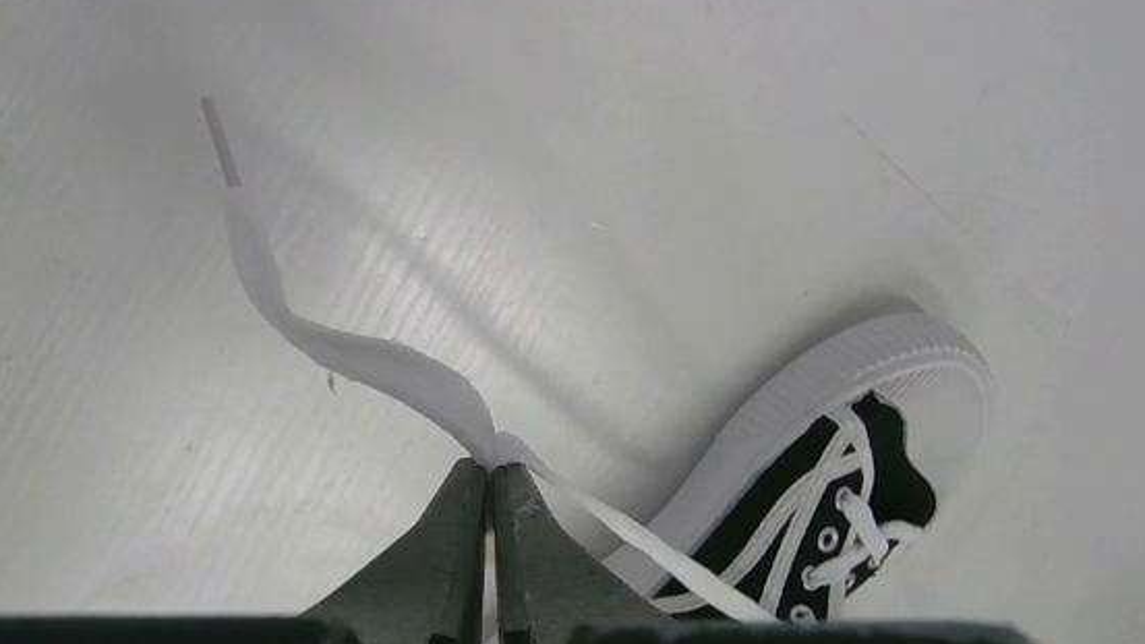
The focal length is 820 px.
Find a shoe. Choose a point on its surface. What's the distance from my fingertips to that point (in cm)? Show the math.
Where the fingertips would meet: pixel (488, 477), depth ≈ 14.9 cm
Shoe: pixel (827, 475), depth ≈ 28.3 cm
Ahead = object depth − fingertip depth = 28.3 − 14.9 = 13.4 cm
Right of the fingertips ≈ 11.7 cm
Down from the fingertips ≈ 1.5 cm
Straight-line distance = √(ahead² + right² + down²) = √(13.4² + 11.7² + 1.5²) = 17.9 cm
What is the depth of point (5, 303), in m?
0.237
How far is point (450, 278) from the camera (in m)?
0.270
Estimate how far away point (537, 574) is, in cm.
9.1
